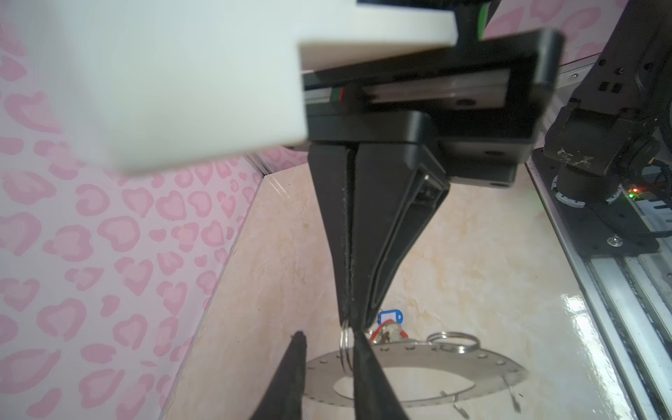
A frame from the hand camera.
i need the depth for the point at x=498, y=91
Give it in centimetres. 6.4 cm, roughly.
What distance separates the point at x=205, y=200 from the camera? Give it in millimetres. Looks like 677 mm.
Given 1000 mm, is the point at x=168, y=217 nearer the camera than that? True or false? True.
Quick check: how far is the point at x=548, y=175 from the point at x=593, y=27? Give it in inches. Around 13.0 in, point to point.
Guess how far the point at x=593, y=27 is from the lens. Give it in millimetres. About 461 mm from the camera.
